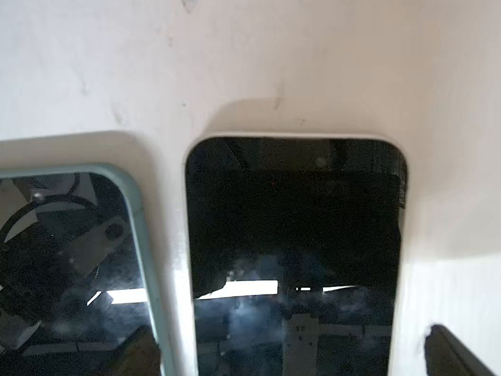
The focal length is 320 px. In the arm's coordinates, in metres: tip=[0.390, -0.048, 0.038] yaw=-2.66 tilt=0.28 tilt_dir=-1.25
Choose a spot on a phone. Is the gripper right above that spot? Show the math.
Phone: pixel (294, 230)
Going straight down, the gripper lands at: (286, 301)
Offset right in the image ≈ 0.003 m
Offset up in the image ≈ 0.025 m
Image right, in the arm's axes = (cos(yaw), sin(yaw)) = (cos(-2.66), sin(-2.66)) = (-0.886, -0.463)
Image up, in the arm's axes = (-sin(yaw), cos(yaw)) = (0.463, -0.886)
Move = offset right · image right + offset up · image up = 0.003 · (-0.886, -0.463) + 0.025 · (0.463, -0.886) = (0.009, -0.024) m
Goal = tip + move = (0.390, -0.048) + (0.009, -0.024) = (0.399, -0.072) m
Distance to move = √(0.009² + (-0.024)²) = 0.026 m
Lined up (within 0.02 m)? 0.026 ≥ 0.02, so no
